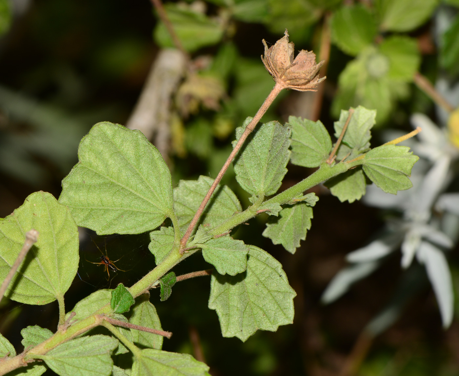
Q1. Say the depth of the dried brown seed capsule. Give it in millimeters. Number only.
A1. 83

Q2. Say the depth of the small spider. Give it in millimeters. Number only.
A2. 100

Q3. Say the depth of point <116, 167>. Give it in millimeters. Number only.
A3. 91

Q4. Say the depth of the hairy green stem at <122, 339>. Give it in millimeters. Number only.
A4. 85

Q5. Say the depth of the green leaf at <118, 182>. Give it in millimeters. Number only.
A5. 91

Q6. Say the depth of the reddish-brown stem at <230, 158>. Give it in millimeters. Number only.
A6. 87

Q7. depth of point <73, 215>
Give it in millimeters. Number only.
A7. 91

Q8. i need the depth for point <269, 288>
Give it in millimeters. Number only.
A8. 92

